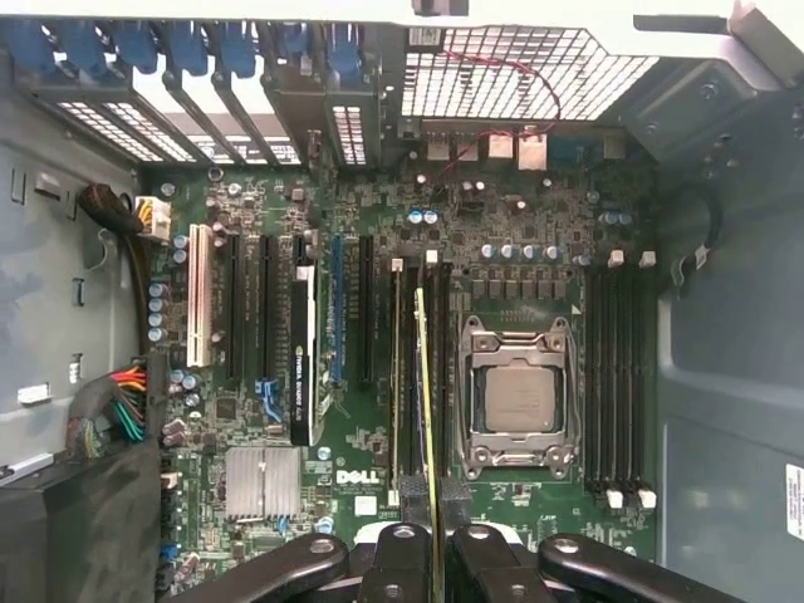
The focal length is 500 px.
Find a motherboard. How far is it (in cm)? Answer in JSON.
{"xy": [297, 285], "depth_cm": 24.5}
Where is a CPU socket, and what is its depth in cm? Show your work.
Location: (518, 405)
Opposite edges: (518, 332), (518, 466)
Apparent size = 466 - 332 = 134 px
Physical size ≈ 8.4 cm
Distance from the camera = focal length · physical size / apparent size = 500 · 8.4 / 134 = 31.3 cm
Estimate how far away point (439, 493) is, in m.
0.150
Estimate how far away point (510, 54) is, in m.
0.212
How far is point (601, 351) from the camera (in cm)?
31.8
